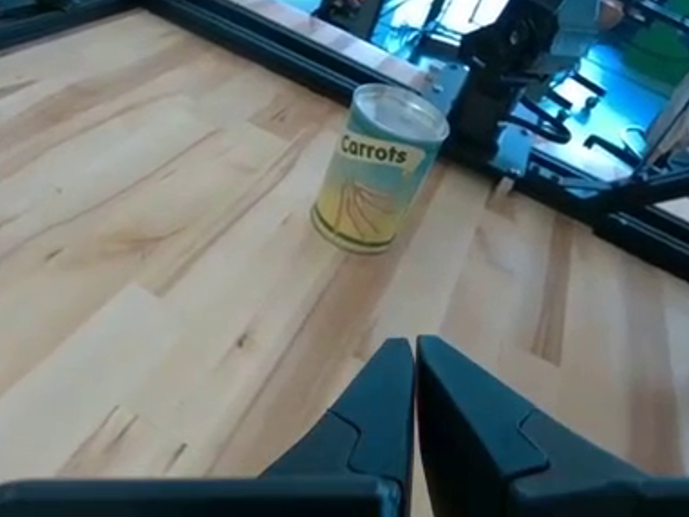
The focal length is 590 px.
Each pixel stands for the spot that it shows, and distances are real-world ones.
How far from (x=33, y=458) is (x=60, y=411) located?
0.080 ft

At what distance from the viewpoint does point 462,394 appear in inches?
3.13

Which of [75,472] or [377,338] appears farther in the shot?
[377,338]

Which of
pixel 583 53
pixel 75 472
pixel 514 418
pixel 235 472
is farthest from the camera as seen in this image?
pixel 583 53

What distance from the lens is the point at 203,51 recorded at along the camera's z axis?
1.889 feet

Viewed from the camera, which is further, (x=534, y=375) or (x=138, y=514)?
(x=534, y=375)

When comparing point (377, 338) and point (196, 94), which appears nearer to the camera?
point (377, 338)

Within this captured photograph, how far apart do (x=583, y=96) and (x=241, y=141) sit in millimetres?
3122

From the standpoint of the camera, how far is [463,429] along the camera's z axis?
2.83 inches

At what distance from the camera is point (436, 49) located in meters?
2.630

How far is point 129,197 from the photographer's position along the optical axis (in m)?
0.388

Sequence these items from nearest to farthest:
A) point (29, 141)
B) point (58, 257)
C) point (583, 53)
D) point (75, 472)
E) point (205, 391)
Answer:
1. point (75, 472)
2. point (205, 391)
3. point (58, 257)
4. point (29, 141)
5. point (583, 53)

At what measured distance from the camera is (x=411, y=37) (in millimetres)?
2698

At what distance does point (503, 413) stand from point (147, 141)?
41.5 centimetres

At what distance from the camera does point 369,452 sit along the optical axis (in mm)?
63

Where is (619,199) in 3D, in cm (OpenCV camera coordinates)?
(26.2, -5.6, 55.0)

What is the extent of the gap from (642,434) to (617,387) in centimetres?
3.7

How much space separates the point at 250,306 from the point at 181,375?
0.065 m

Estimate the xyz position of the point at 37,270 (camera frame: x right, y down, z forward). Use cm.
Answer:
(-16.7, 0.6, 32.2)

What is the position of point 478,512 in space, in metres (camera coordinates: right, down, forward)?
(0.016, 0.030, 0.068)

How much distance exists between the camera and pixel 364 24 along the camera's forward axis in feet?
6.230

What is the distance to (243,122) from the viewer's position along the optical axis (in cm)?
50.4

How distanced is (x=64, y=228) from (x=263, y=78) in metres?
0.285
